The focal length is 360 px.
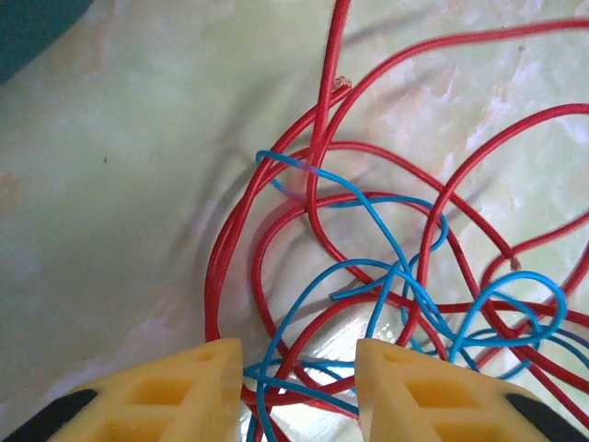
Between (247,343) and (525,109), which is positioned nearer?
(247,343)

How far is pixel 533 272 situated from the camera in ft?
0.550

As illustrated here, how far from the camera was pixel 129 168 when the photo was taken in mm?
112

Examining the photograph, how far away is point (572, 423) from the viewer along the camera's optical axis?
0.166 meters

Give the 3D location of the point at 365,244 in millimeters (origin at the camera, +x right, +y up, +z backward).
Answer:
(27, -9, -138)

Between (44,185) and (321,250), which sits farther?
(321,250)

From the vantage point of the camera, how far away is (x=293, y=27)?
0.137 meters

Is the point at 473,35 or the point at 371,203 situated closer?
the point at 371,203

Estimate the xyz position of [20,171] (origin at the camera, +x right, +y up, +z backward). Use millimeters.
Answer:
(-78, 14, -102)

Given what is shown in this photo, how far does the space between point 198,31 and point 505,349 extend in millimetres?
178

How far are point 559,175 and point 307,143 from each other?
5.40 inches

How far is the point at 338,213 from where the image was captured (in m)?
0.135

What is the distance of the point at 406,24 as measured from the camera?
0.156 m

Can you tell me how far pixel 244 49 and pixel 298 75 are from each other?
2.2 centimetres

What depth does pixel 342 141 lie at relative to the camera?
0.452 feet

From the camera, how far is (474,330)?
151 mm
